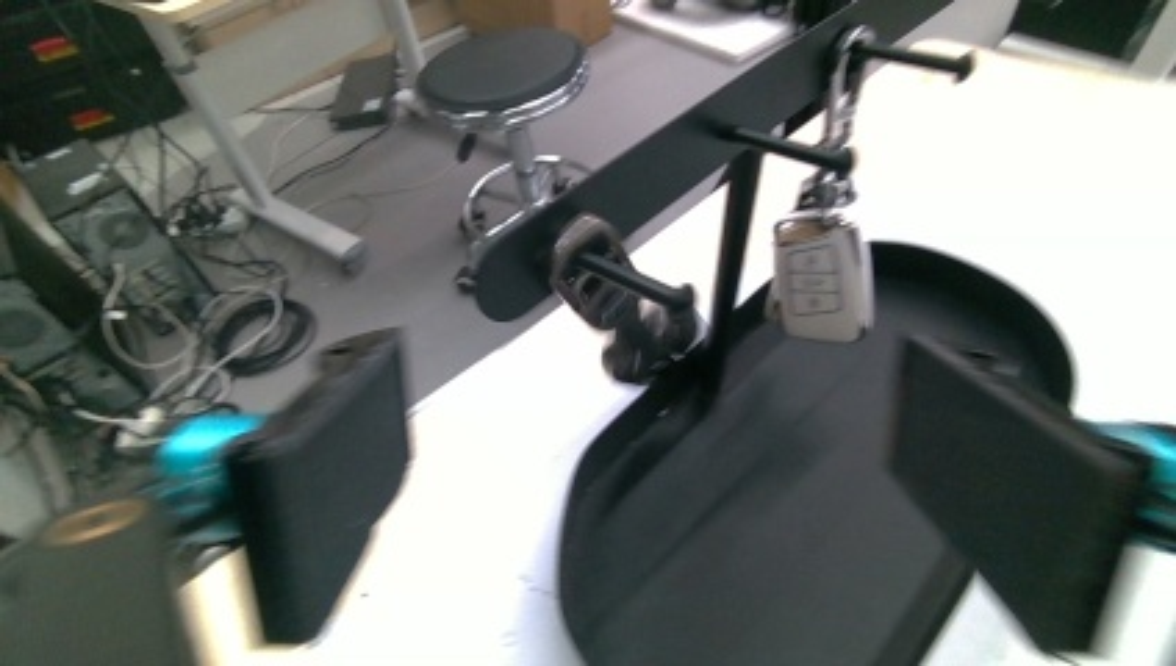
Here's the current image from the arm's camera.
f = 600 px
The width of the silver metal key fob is 3.9 centimeters.
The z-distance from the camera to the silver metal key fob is 25.4 centimeters.
